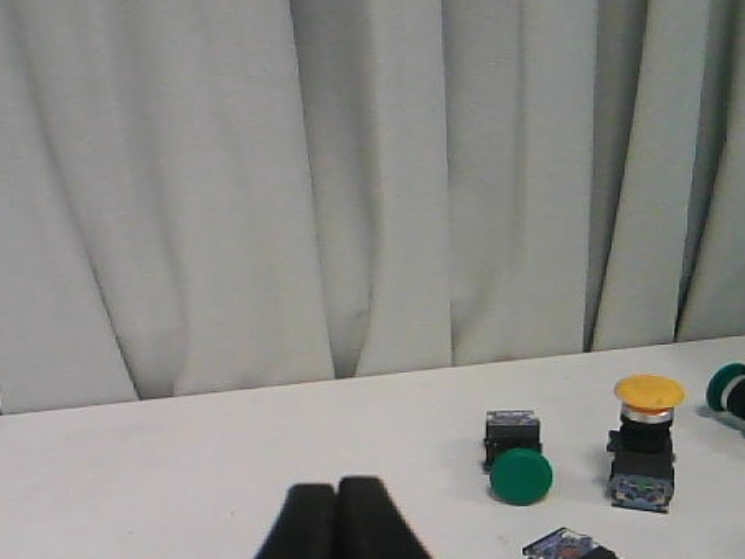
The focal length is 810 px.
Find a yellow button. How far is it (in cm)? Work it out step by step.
Location: (651, 393)
Edges: (617, 392), (684, 392)
Apparent size = 684 - 617 = 67 px
Actual size ≈ 3.9 cm
Distance = focal length × actual size / apparent size = 810 × 3.9 / 67 = 47.1 cm
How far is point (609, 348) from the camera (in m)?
0.736
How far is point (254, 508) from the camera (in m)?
0.549
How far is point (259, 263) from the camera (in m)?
0.656
